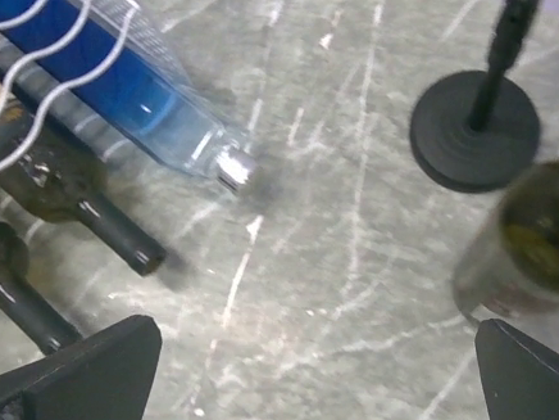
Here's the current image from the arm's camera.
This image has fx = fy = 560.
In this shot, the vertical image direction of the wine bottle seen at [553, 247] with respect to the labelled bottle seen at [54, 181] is down.
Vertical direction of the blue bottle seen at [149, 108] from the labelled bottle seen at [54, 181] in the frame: up
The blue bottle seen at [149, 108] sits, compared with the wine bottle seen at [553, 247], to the left in the photo.
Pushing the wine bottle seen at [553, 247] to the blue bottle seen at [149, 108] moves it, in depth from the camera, farther
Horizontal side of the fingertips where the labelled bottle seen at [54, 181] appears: left
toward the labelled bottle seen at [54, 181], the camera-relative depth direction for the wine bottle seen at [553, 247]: farther
